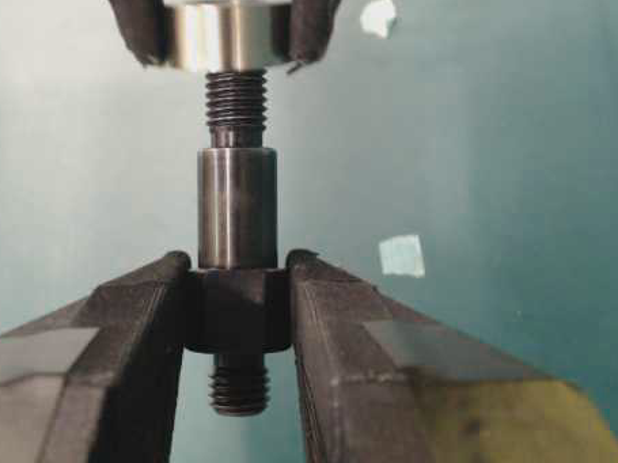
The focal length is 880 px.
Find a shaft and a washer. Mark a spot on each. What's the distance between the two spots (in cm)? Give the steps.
Shaft: at (235, 200), depth ~ 15.7 cm
Washer: at (224, 33), depth ~ 15.0 cm
Difference across the image ~ 2.8 cm
Depth difference = 15.7 - 15.0 = 0.7 cm
Total distance = sqrt(difference across the image**2 + depth difference**2) = sqrt(2.8**2 + 0.7**2) = 2.9 cm
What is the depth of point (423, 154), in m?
0.24
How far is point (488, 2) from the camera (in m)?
0.25
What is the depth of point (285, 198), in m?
0.24
